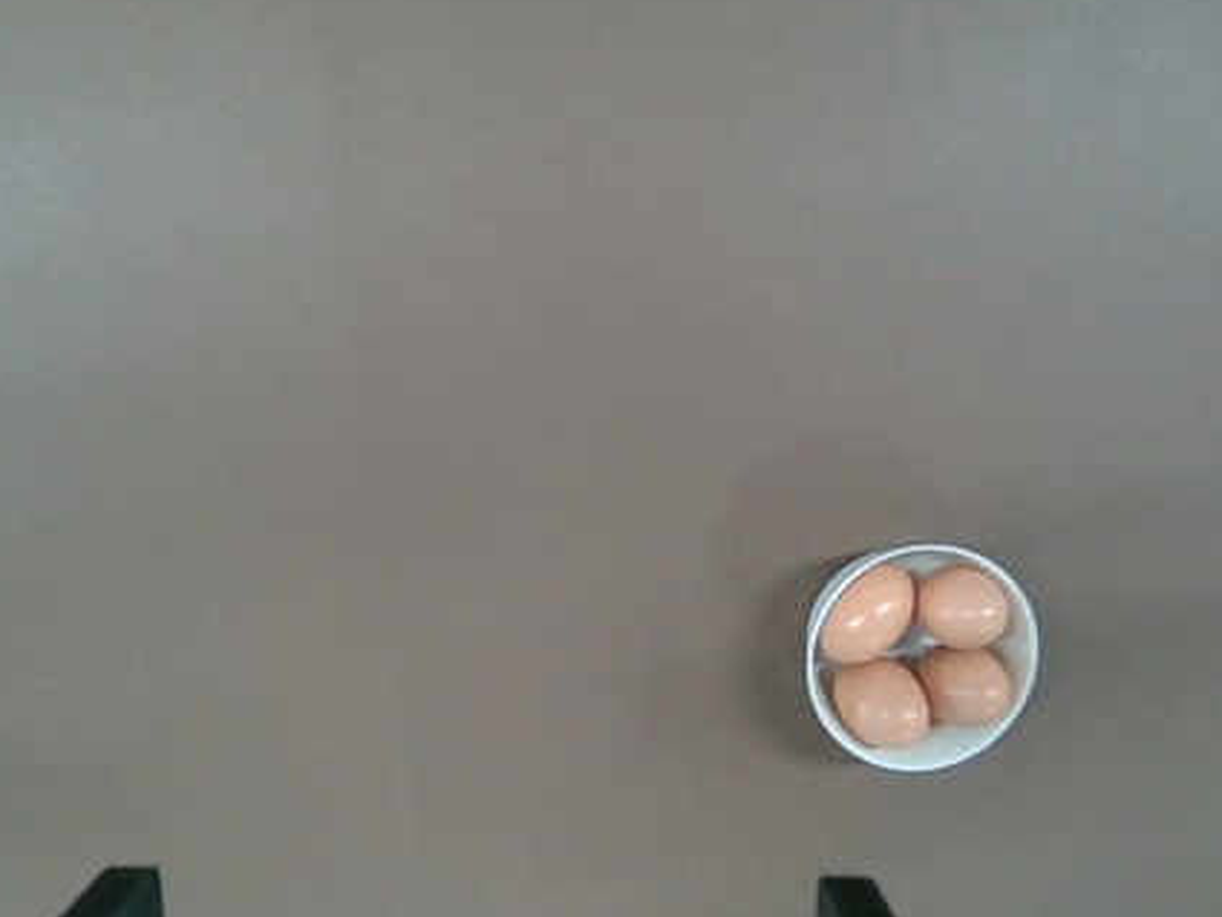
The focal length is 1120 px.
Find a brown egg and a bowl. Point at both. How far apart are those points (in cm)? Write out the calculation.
Brown egg: at (883, 705), depth ~ 55.7 cm
Bowl: at (952, 745), depth ~ 57.7 cm
Gap in the image plane ~ 4.9 cm
Depth gap = 57.7 - 55.7 = 2.0 cm
Straight-line distance = sqrt(gap in the image plane**2 + depth gap**2) = sqrt(4.9**2 + 2.0**2) = 5.3 cm
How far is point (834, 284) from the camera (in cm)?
57.2
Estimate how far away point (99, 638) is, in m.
0.58
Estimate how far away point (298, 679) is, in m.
0.59
